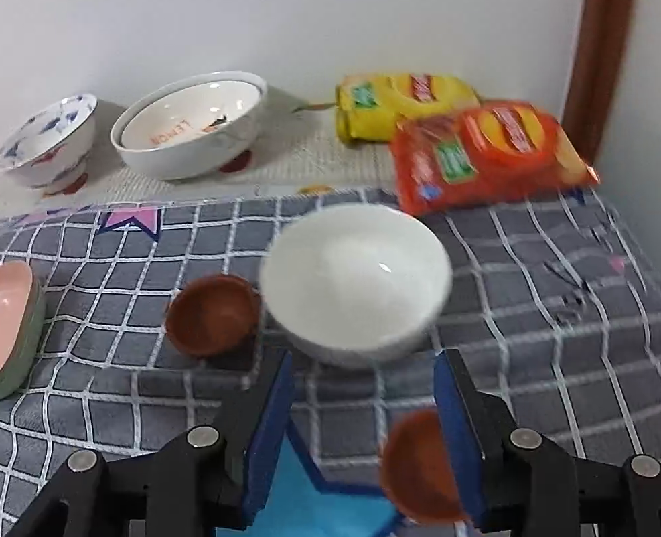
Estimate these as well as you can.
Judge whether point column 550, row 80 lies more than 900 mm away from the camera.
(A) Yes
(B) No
(B)
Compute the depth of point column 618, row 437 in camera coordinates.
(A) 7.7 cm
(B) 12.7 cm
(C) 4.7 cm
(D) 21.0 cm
(D)
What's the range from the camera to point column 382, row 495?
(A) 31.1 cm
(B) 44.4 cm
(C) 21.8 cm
(C)
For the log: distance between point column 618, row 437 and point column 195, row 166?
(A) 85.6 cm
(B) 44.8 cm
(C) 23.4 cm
(B)
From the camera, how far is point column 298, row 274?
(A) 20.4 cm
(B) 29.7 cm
(B)
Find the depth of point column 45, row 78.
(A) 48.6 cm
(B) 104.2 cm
(A)
